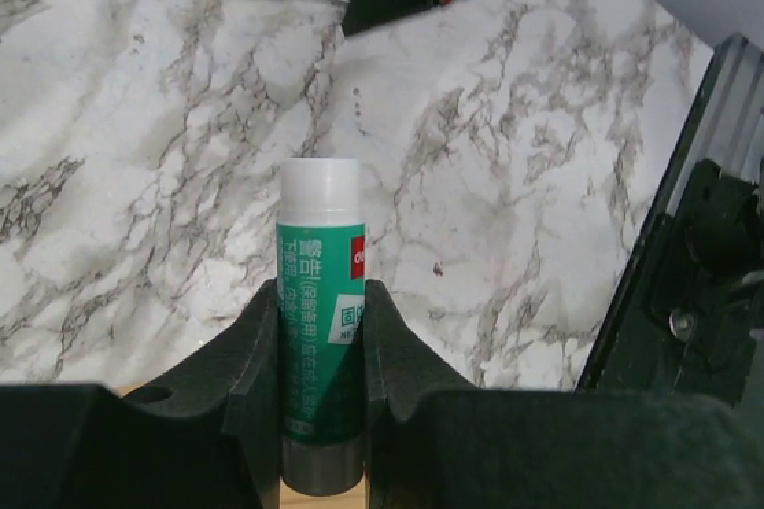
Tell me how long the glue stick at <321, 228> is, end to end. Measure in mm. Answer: Approx. 72 millimetres.
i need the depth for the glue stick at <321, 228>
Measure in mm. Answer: Approx. 109 millimetres.
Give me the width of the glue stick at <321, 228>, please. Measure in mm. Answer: Approx. 17 millimetres.
